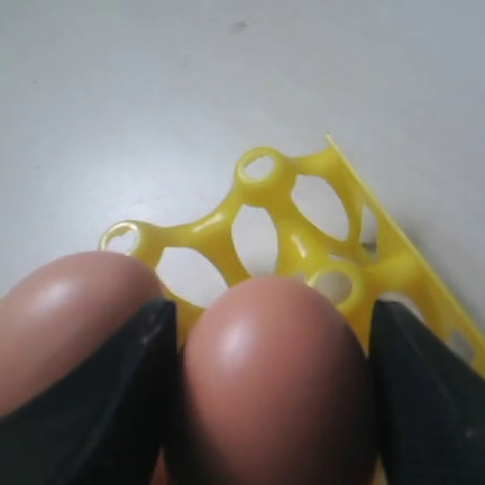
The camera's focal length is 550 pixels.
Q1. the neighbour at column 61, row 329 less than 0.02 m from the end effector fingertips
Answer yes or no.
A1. No.

